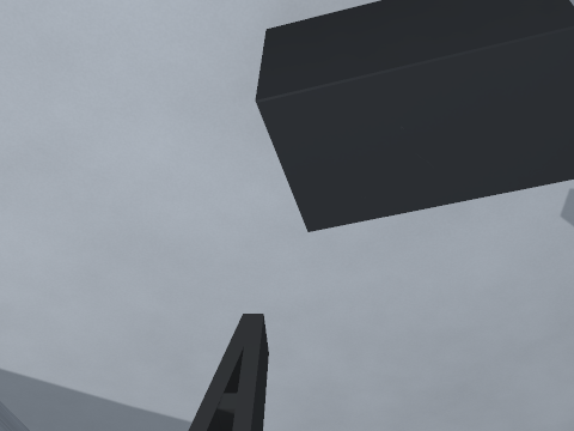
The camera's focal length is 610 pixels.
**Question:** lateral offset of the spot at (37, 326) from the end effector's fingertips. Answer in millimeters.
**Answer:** left 142

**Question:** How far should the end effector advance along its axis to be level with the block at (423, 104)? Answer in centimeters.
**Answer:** 5.6

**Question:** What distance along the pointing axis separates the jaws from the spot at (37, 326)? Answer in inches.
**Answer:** 3.5

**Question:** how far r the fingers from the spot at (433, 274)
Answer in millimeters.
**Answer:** 129

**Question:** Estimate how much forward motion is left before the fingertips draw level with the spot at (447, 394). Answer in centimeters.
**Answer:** 9.1

